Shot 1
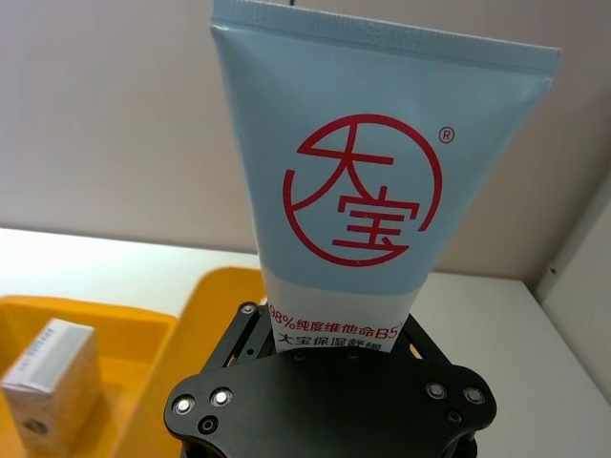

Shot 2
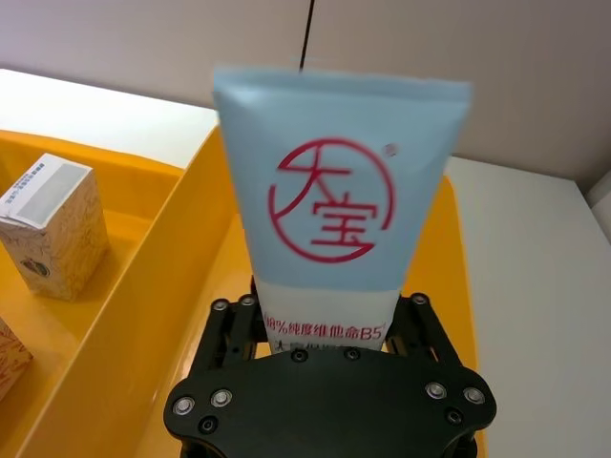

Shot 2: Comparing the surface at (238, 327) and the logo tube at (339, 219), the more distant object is the surface at (238, 327).
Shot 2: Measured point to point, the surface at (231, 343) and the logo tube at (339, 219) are 67 mm apart.
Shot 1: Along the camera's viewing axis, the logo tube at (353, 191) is 84 mm out.
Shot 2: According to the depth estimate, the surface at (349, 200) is 93 mm from the camera.
